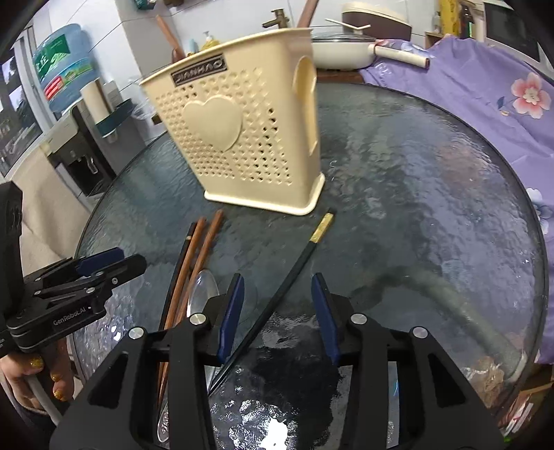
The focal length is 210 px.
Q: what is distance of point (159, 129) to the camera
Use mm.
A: ~787 mm.
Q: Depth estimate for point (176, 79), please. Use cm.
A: ~12.0 cm.
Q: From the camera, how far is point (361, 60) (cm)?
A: ~49.0 cm.
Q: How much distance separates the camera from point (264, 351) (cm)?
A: ~13.2 cm.
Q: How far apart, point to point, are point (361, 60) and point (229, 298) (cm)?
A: ~73.8 cm.
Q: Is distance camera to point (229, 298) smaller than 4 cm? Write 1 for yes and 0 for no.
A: 0
